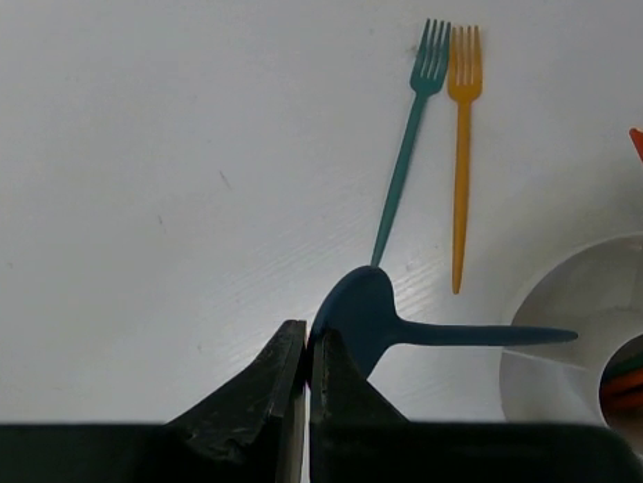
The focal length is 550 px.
is pixel (524, 386) further away than 10 cm from cam
True or false?
true
Camera-to-pixel (7, 195) range?
approximately 48.2 cm
If you stretched a string from pixel (524, 386) straight to the blue spoon located at (361, 320), how long would it be?
approximately 16.1 cm
What's nearer the camera in this picture, the blue spoon located at (361, 320) or pixel (564, 465)?
pixel (564, 465)
Work out how far pixel (60, 143) is from the camera's viewpoint.
approximately 46.9 cm
How much further from the camera does pixel (104, 407) appear to be than pixel (563, 49)?
approximately 8.5 cm
Let me know whether pixel (242, 0) is farther from the camera than 30 cm. True or false?
true
